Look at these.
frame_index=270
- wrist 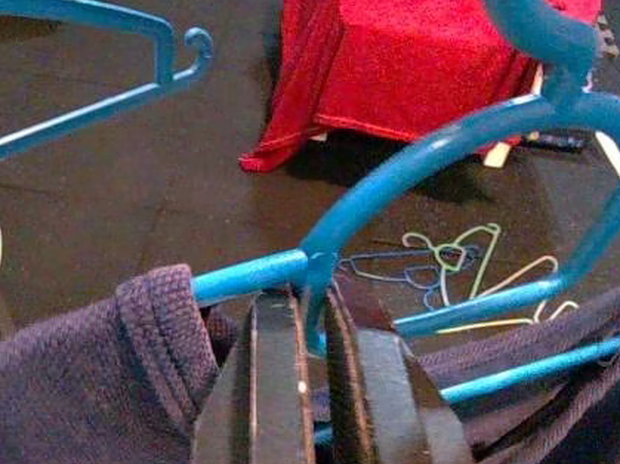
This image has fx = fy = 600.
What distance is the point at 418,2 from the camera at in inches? 45.9 inches from the camera.
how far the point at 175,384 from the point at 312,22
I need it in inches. About 47.3 inches.
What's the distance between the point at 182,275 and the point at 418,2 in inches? Estimated: 46.8 inches.
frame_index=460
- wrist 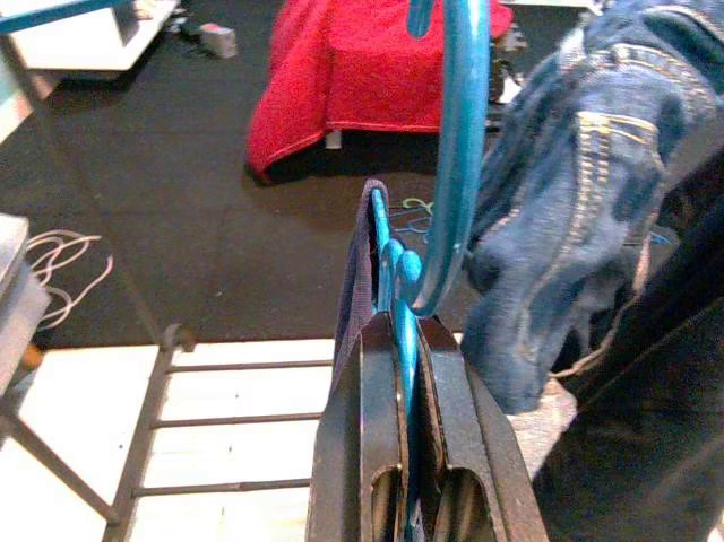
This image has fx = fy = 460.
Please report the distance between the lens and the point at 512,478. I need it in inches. I'd say 2.6 inches.
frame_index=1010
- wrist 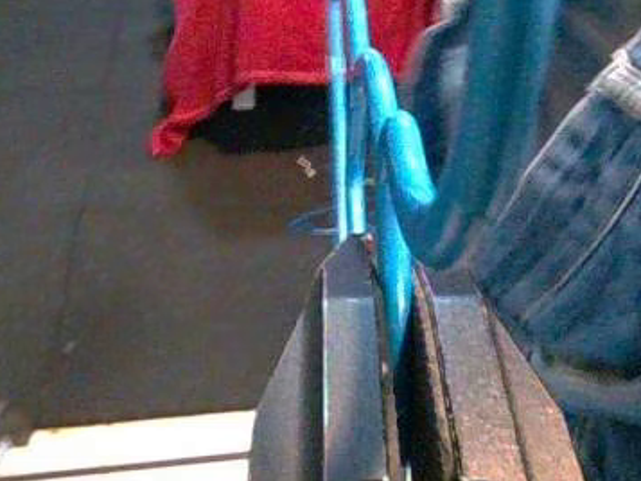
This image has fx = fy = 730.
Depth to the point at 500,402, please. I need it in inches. I'd say 2.9 inches.
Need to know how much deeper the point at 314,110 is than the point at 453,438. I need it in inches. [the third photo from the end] by 46.1 inches
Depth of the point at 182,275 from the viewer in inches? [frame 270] Around 3.6 inches.
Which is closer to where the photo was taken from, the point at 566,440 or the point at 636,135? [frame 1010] The point at 566,440 is closer to the camera.
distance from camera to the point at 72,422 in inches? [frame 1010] That's 41.8 inches.
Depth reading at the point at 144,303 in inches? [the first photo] Roughly 3.5 inches from the viewpoint.
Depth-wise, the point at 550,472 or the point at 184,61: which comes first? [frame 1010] the point at 550,472
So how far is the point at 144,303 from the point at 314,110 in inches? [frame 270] Best guess: 46.6 inches.
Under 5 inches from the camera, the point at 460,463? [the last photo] Yes.
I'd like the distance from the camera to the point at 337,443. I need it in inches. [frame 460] About 2.7 inches from the camera.
